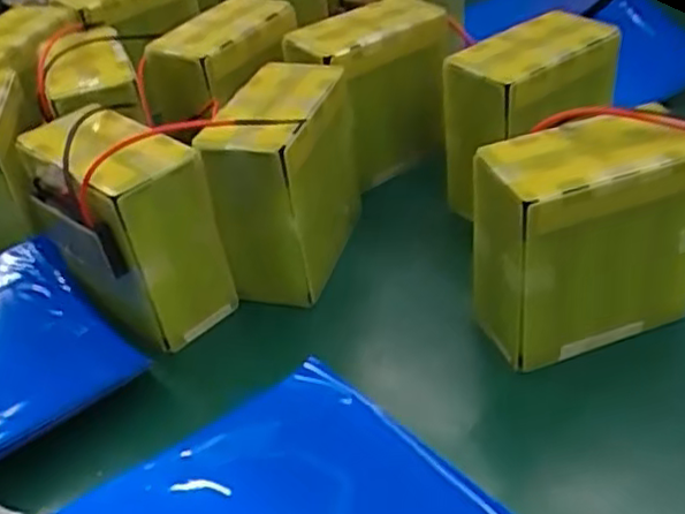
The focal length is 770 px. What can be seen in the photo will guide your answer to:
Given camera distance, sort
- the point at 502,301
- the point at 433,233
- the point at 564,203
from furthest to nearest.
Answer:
the point at 433,233
the point at 502,301
the point at 564,203

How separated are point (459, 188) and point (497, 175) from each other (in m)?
0.208

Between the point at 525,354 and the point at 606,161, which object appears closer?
the point at 606,161

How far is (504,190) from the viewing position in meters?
0.470

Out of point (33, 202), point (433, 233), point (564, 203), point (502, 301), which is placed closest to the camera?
point (564, 203)

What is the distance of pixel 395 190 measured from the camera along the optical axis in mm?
753

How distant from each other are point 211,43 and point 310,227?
0.230 m

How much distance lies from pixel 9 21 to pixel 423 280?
0.505m

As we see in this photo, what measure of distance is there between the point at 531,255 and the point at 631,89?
0.312m

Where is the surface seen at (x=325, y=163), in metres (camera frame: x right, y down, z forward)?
(-0.014, -0.076, 0.624)

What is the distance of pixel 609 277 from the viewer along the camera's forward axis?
506 mm

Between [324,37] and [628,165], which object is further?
[324,37]

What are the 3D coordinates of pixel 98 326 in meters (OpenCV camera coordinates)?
(-0.194, 0.055, 0.619)

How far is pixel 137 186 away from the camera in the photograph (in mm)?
516

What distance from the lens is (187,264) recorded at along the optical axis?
0.577 m

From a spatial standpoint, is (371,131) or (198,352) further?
(371,131)

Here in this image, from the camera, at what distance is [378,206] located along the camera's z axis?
74.5 centimetres

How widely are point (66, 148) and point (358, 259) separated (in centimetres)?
25.6

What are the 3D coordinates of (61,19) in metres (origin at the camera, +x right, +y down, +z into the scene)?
(-0.287, -0.243, 0.799)

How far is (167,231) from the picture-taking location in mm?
557

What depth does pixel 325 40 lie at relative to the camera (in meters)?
0.694

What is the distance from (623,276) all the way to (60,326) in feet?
1.424

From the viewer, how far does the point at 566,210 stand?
460 millimetres
